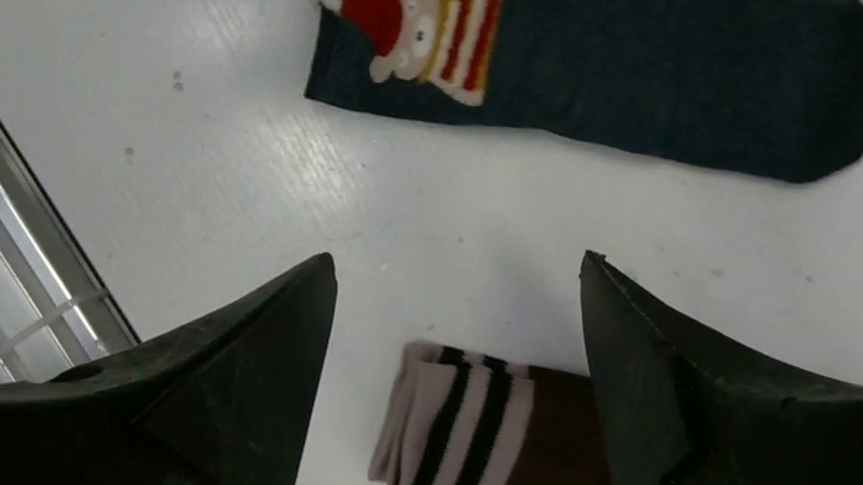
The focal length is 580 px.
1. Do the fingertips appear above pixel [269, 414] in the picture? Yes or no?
yes
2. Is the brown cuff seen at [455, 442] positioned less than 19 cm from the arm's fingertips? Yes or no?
yes
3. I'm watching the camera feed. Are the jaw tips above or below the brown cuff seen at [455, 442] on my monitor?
above
